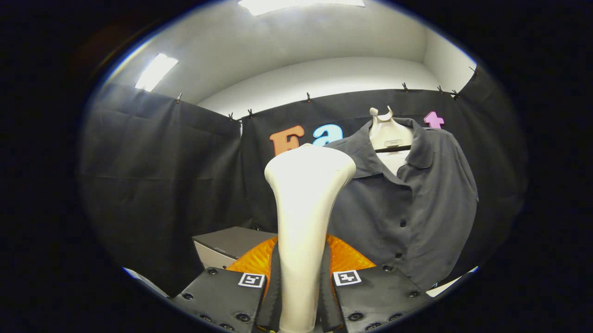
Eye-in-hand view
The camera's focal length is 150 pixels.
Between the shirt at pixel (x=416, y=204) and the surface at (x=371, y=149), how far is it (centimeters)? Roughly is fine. approx. 18 cm
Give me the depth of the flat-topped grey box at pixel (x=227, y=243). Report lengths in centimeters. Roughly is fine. approx. 52 cm
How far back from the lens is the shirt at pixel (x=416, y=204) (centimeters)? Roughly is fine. approx. 25 cm
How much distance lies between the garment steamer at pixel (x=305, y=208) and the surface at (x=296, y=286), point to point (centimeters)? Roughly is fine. approx. 7 cm
